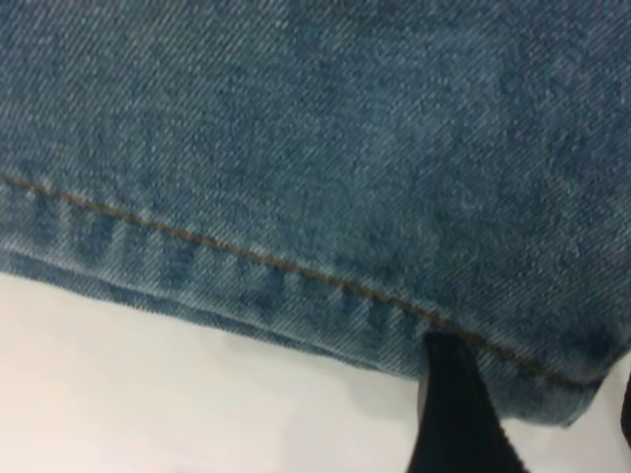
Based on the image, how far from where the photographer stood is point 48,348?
0.16m

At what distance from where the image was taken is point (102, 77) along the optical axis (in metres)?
0.12

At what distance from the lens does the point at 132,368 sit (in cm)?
15.9

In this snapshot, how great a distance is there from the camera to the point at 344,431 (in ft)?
0.54

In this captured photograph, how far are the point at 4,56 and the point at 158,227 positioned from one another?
0.151 ft

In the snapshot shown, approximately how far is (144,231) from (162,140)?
2.2 centimetres

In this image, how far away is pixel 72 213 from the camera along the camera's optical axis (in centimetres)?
13.7

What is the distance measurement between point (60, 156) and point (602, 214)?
112mm

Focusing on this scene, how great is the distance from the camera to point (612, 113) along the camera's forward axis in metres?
0.11

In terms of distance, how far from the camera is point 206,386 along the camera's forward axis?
16.1 cm

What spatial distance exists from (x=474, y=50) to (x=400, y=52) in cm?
1.3

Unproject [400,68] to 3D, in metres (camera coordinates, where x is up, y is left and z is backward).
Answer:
(0.033, -0.015, -0.115)

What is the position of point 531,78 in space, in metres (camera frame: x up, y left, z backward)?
(0.030, -0.039, -0.112)

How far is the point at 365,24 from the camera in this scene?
11.3 cm

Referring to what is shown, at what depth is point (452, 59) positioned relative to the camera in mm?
113

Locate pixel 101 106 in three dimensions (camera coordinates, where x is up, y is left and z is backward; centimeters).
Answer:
(2.9, 4.6, -12.8)

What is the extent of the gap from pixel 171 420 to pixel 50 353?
3.6cm

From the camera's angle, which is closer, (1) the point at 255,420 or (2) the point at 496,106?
(2) the point at 496,106

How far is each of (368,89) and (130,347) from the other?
9.0cm

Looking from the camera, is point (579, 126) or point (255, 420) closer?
point (579, 126)

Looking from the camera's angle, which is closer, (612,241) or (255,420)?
(612,241)
